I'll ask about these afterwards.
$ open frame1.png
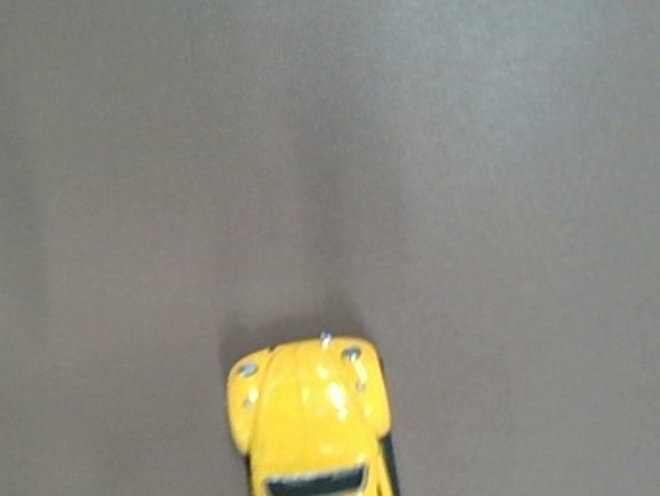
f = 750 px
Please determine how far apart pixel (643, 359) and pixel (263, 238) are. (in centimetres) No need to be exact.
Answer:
12 cm.
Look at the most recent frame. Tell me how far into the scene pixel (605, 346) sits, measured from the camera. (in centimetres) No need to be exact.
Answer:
23 cm.
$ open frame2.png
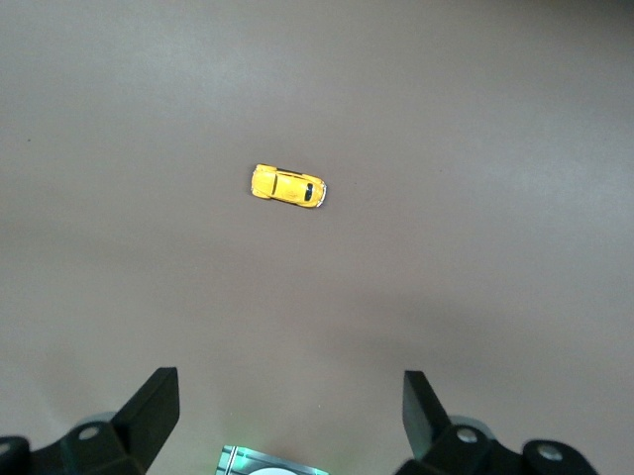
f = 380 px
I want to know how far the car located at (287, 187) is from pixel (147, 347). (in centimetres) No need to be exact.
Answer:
36 cm.
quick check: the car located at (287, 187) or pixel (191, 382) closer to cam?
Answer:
The car located at (287, 187).
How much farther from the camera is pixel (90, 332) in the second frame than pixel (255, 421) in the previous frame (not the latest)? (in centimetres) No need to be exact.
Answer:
42 cm.
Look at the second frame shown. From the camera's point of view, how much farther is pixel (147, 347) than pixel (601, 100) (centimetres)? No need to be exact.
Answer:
9 cm.
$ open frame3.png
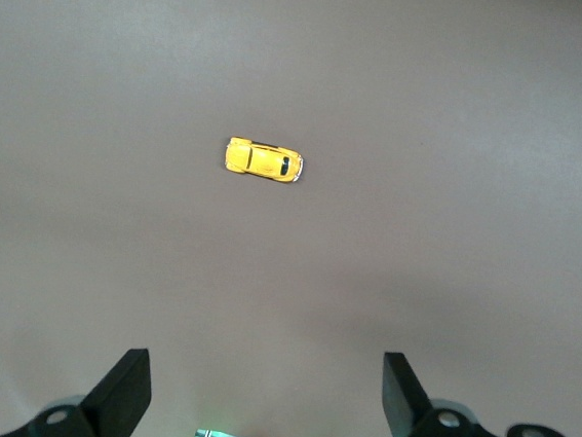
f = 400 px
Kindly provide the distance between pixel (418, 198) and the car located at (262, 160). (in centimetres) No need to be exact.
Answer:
24 cm.
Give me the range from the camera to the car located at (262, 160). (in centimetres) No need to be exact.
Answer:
54 cm.
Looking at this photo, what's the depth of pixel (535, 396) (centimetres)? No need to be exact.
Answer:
64 cm.
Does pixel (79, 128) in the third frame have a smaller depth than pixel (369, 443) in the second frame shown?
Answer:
Yep.
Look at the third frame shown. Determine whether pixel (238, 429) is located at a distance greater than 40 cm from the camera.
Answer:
Yep.
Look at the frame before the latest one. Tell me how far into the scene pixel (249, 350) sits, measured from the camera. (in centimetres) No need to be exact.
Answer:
63 cm.
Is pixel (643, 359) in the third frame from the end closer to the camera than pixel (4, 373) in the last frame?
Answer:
Yep.
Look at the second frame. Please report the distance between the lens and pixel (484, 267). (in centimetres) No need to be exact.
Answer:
60 cm.
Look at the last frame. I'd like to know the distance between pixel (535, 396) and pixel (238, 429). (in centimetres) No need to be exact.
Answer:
49 cm.
